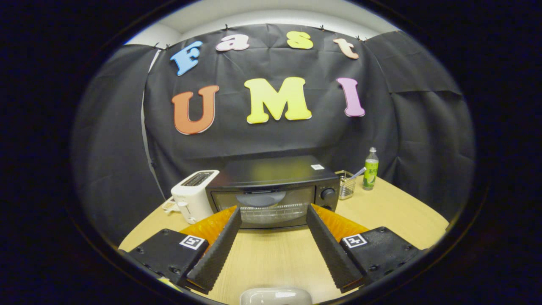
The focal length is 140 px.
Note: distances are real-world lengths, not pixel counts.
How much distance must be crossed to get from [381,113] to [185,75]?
1338 millimetres

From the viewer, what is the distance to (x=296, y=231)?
0.34 m

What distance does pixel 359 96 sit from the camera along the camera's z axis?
2.178ft

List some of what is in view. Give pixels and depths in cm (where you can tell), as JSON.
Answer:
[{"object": "small wire basket", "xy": [347, 185]}, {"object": "white toaster", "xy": [192, 195], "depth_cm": 32.1}, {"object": "oven", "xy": [273, 190], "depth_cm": 29.2}, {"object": "green bottle", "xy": [371, 169], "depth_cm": 45.9}]

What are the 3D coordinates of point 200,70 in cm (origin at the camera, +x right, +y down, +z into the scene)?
(-46.4, -63.2, 61.0)

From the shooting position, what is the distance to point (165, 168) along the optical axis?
673 millimetres

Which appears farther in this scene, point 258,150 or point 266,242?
point 258,150

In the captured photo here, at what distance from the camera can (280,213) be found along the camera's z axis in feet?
1.06

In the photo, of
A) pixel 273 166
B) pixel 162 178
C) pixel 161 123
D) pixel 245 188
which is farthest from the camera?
pixel 162 178

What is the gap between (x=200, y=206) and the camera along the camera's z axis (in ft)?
1.10

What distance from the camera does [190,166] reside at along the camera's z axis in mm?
676

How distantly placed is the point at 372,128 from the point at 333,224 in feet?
2.93

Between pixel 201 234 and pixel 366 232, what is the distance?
12.2 centimetres

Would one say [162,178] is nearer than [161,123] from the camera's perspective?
No

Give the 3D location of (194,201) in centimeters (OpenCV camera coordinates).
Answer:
(-22.2, 14.0, 32.5)

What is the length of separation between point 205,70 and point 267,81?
1.386 feet

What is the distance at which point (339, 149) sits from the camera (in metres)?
0.71

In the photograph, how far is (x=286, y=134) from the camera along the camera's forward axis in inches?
26.85
